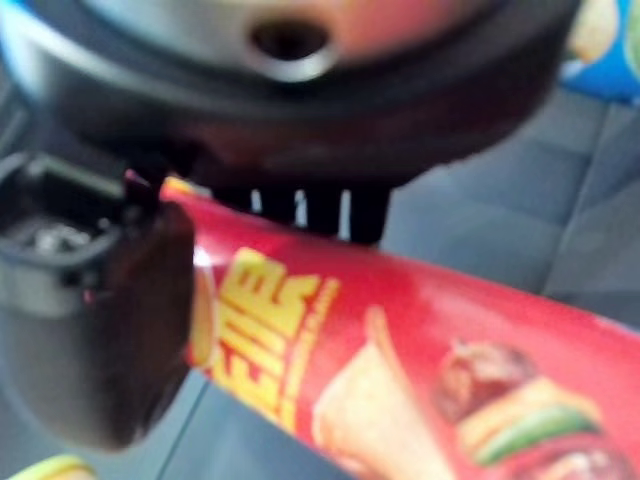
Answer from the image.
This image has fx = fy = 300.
- Say the depth of the spot at pixel <189, 308>. (Unit: inches)
- 3 in
- Would the spot at pixel <89, 64> be farther from the viewpoint than the spot at pixel <212, 280>?
- no
- the depth at the spot at pixel <279, 249>? (Unit: inches)
- 3 in
- Depth-wise, the spot at pixel <536, 397> or the spot at pixel <248, 291>: which comes first?
- the spot at pixel <536, 397>
